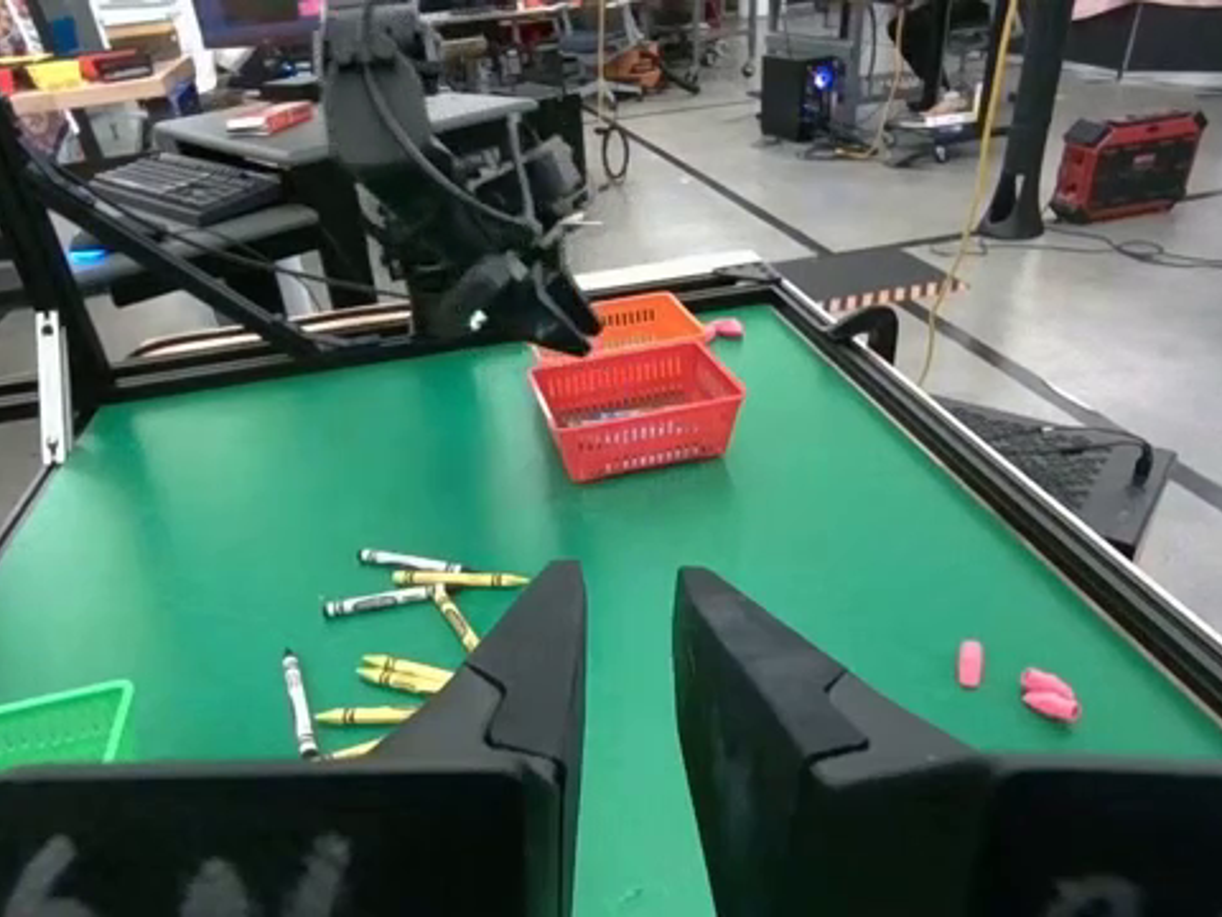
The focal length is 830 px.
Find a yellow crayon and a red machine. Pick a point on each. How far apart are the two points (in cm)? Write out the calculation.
Yellow crayon: at (408, 576), depth ≈ 55.7 cm
Red machine: at (1129, 154), depth ≈ 319.4 cm
Difference across the image ≈ 267.6 cm
Depth difference = 319.4 - 55.7 = 263.7 cm
Distance = √(difference across the image² + depth difference²) = √(267.6² + 263.7²) = 375.7 cm
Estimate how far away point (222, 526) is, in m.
0.629
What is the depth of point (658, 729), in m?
0.437
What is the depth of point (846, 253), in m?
2.848
